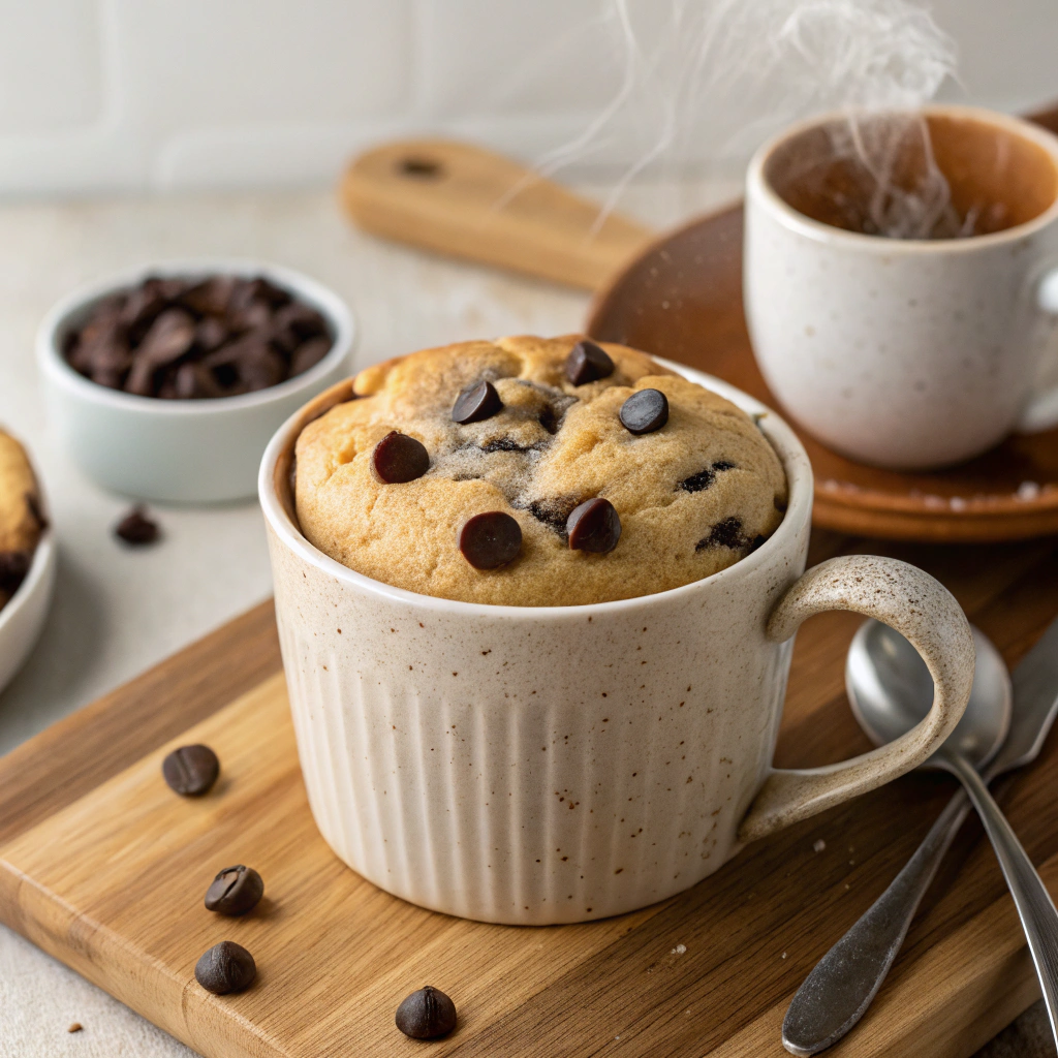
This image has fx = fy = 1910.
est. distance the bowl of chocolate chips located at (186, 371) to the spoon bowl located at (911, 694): 0.190 metres.
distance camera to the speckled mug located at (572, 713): 0.312 metres.
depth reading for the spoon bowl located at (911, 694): 0.373 metres.
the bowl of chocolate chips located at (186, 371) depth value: 0.455 metres.
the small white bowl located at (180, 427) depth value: 0.448 metres.
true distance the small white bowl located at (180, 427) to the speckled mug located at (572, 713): 0.171 metres.
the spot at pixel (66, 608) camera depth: 0.430 metres.
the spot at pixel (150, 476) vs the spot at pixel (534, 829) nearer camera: The spot at pixel (534, 829).
